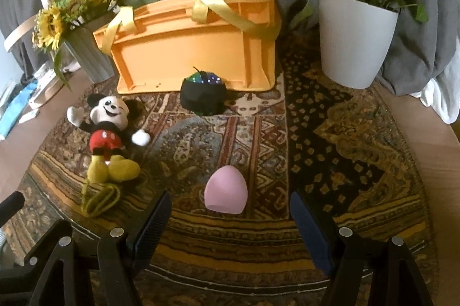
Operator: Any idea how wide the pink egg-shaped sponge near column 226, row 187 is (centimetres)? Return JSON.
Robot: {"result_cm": 3.7}
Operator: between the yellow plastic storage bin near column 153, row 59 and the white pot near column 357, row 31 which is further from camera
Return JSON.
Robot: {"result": "yellow plastic storage bin"}
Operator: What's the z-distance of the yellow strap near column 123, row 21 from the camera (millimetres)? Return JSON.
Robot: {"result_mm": 218}
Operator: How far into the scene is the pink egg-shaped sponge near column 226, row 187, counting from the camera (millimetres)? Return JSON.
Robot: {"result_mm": 164}
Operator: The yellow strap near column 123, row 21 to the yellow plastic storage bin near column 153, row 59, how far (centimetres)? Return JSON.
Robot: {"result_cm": 8.4}
